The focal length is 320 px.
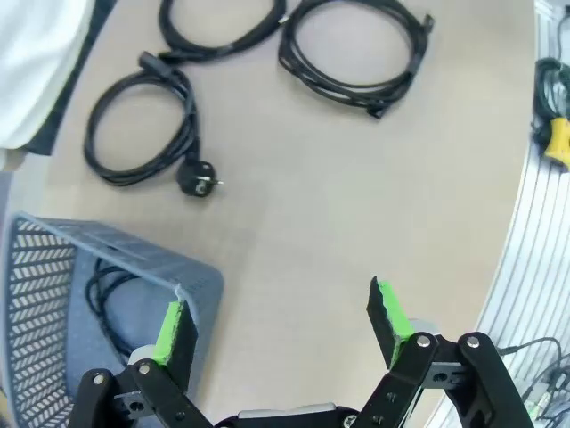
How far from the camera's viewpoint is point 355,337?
1.117ft

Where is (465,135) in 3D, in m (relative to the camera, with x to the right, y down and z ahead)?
(0.209, -0.098, 0.329)

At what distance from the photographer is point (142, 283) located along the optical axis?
0.35 meters

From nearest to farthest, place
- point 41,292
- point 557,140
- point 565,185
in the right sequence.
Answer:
point 41,292
point 557,140
point 565,185

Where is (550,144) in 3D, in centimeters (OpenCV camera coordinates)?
(46.6, -13.2, 42.0)

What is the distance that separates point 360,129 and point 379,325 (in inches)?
10.18

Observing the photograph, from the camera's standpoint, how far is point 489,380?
0.235 ft

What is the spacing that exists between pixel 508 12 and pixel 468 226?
1.085 ft

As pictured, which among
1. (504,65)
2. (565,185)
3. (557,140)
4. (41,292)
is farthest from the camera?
(565,185)

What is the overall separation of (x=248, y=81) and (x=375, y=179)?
0.18 metres

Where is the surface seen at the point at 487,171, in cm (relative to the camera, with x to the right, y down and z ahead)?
(23.8, -5.6, 32.7)

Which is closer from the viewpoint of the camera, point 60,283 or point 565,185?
point 60,283

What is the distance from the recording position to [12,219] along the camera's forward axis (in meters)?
0.23

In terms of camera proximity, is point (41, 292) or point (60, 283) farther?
point (60, 283)

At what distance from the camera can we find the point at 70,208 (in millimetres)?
361

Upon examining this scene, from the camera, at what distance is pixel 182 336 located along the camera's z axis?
0.381 ft

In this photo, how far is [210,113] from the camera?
34.6cm

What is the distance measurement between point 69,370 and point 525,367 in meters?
0.80

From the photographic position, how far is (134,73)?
1.135 ft

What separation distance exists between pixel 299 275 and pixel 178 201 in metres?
0.16

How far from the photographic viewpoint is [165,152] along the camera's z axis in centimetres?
33.4

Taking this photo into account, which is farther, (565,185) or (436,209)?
(565,185)

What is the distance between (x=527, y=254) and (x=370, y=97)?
417mm
